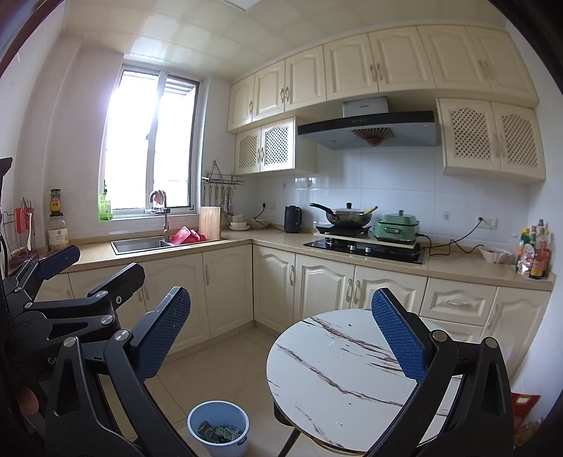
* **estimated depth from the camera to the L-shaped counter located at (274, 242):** 150 centimeters
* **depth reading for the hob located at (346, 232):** 130 centimeters
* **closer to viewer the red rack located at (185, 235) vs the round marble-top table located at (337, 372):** the round marble-top table
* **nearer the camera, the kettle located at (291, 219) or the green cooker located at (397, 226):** the green cooker
